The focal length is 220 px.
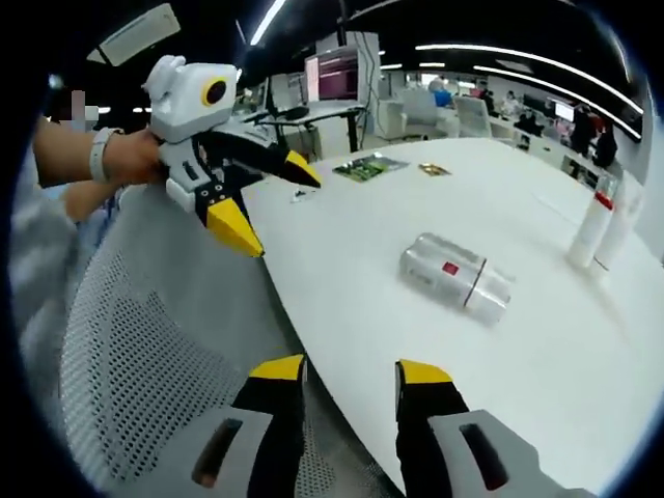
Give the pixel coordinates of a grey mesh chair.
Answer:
(145, 352)

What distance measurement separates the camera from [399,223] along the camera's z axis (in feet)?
1.008

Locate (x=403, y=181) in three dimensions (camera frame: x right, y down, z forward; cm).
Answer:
(11.7, -16.0, 41.6)

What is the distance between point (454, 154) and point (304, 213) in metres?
0.522

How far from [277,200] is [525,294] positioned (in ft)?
1.411

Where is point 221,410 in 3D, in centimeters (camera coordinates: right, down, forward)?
(-4.1, 5.0, 5.1)

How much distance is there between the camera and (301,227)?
321 mm

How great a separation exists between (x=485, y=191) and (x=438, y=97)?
2.703 metres

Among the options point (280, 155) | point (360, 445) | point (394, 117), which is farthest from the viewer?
point (394, 117)

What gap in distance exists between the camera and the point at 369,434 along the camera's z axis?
12.5 centimetres

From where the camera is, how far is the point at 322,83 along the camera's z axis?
644 mm

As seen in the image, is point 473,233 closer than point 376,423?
No

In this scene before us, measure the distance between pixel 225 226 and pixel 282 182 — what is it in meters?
0.380

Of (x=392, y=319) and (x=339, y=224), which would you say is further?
(x=339, y=224)

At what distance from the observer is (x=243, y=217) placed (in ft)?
0.448

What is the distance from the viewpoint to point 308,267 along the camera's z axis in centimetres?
26.0

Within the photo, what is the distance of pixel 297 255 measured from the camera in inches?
10.88

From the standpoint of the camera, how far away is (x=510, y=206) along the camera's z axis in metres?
0.332
